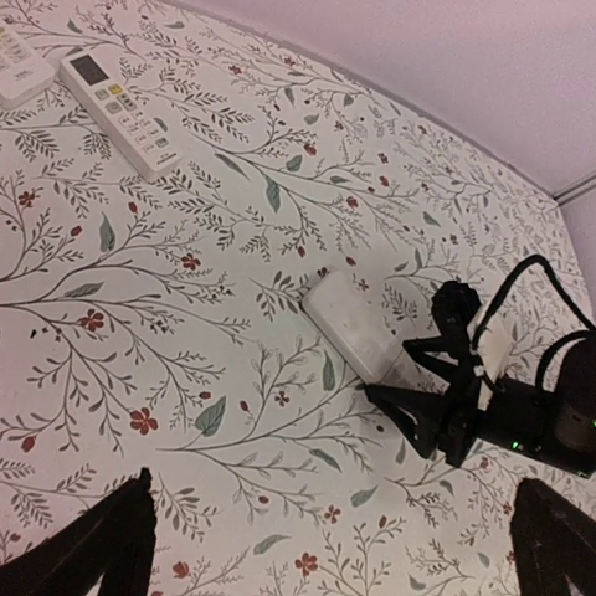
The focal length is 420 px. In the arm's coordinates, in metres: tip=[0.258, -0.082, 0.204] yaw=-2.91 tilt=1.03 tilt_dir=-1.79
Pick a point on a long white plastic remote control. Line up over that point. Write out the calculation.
Long white plastic remote control: pixel (134, 133)
Spot straight below the gripper: (153, 478)
Offset right in the picture ~ -0.064 m
Offset up in the picture ~ 0.249 m
Picture right, in the arm's axes = (cos(yaw), sin(yaw)) = (cos(-2.91), sin(-2.91)) = (-0.973, -0.230)
Picture up, in the arm's axes = (-sin(yaw), cos(yaw)) = (0.230, -0.973)
Move = offset right * picture right + offset up * picture up = -0.064 * (-0.973, -0.230) + 0.249 * (0.230, -0.973) = (0.120, -0.228) m
Target = tip + move = (0.258, -0.082) + (0.120, -0.228) = (0.378, -0.310) m
Length of the move = sqrt(0.120**2 + (-0.228)**2) = 0.258 m
Lined up before moving (within 0.02 m)? 0.258 >= 0.02, so no
